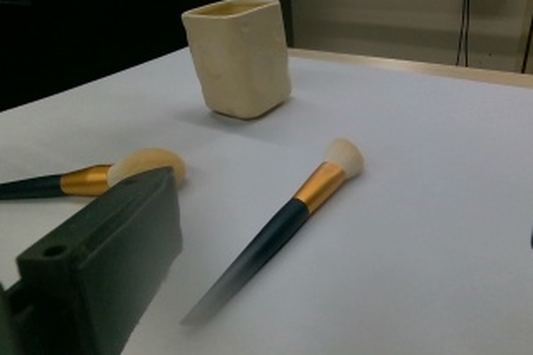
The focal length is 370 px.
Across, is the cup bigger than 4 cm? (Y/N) Y
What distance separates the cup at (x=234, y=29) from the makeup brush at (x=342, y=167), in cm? 16.8 cm
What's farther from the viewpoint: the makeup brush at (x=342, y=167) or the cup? The cup
